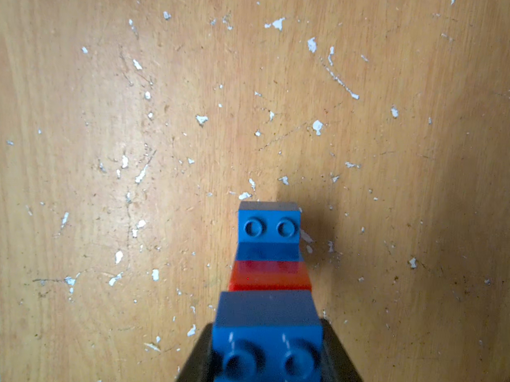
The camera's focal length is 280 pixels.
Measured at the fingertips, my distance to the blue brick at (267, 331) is 0.9 inches.
